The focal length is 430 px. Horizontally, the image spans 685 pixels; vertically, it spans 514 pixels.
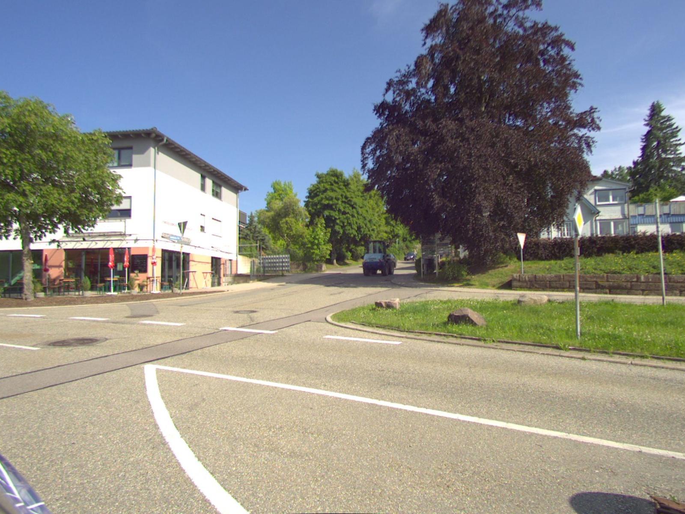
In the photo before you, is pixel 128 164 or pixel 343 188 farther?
pixel 343 188

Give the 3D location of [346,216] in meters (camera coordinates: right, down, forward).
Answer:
(0.52, -4.71, 51.87)

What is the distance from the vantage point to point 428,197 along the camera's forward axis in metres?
20.7

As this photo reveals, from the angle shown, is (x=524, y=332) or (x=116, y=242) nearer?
(x=524, y=332)

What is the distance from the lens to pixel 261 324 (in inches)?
466

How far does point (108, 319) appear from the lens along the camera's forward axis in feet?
43.9

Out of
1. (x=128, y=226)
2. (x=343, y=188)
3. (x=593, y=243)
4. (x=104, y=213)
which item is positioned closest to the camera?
(x=104, y=213)

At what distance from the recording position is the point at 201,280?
99.8ft

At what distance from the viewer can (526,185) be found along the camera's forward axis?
2183 centimetres

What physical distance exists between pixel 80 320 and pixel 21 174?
23.9ft

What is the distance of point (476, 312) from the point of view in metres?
11.8

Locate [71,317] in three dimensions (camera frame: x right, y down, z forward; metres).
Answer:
(-8.98, 1.93, 14.08)

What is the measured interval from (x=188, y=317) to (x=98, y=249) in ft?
47.0

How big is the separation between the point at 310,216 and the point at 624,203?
29.9 metres

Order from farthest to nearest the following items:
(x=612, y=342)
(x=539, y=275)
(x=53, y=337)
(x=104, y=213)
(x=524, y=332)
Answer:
(x=539, y=275)
(x=104, y=213)
(x=53, y=337)
(x=524, y=332)
(x=612, y=342)

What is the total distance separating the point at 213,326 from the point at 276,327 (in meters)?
1.68

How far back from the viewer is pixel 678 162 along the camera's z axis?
6464cm

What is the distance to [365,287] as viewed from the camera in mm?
25472

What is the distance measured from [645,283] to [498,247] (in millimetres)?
6197

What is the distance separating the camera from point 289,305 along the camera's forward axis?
16820 mm

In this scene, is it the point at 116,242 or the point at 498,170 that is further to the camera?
the point at 116,242

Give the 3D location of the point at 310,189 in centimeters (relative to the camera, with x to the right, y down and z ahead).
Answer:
(-382, -775, 5039)

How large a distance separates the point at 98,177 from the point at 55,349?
11.3 metres
